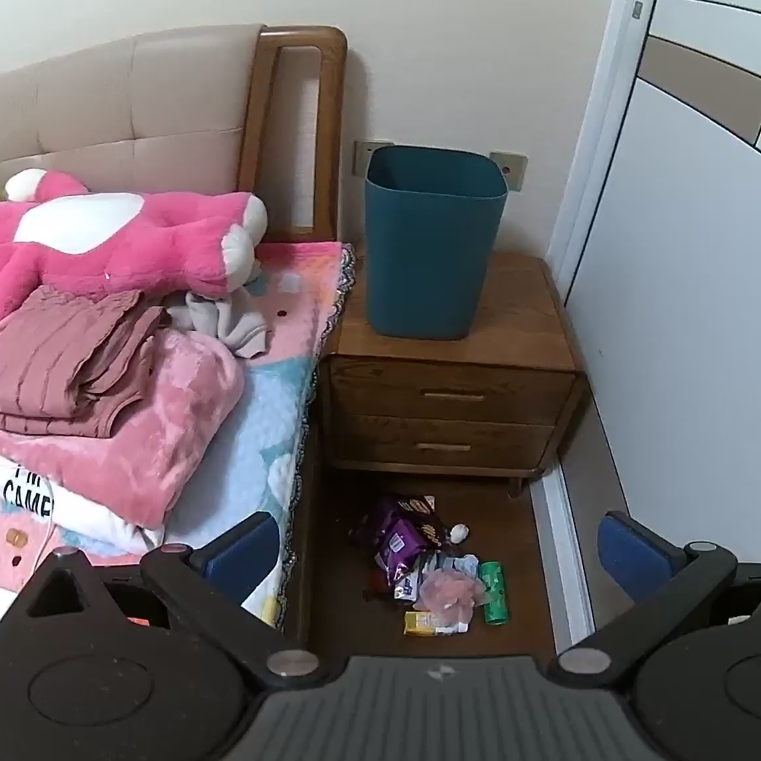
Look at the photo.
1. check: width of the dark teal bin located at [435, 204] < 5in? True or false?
False.
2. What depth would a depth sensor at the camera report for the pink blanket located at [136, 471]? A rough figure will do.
19in.
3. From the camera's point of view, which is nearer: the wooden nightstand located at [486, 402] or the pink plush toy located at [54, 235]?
The pink plush toy.
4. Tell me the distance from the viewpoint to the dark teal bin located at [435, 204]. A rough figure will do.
26in.
